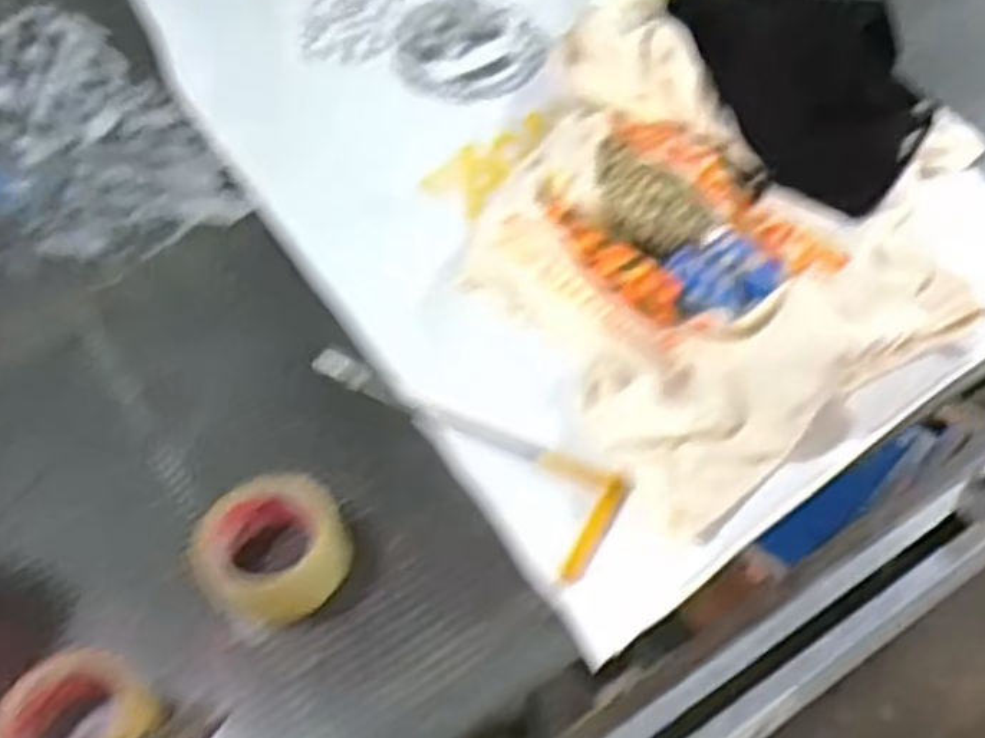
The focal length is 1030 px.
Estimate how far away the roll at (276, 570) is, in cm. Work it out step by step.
Opposite edges: (189, 550), (354, 550)
Real size ≈ 12.8 cm
Apparent size = 354 - 189 = 165 px
Depth = focal length * real size / apparent size = 1030 * 12.8 / 165 = 79.9 cm
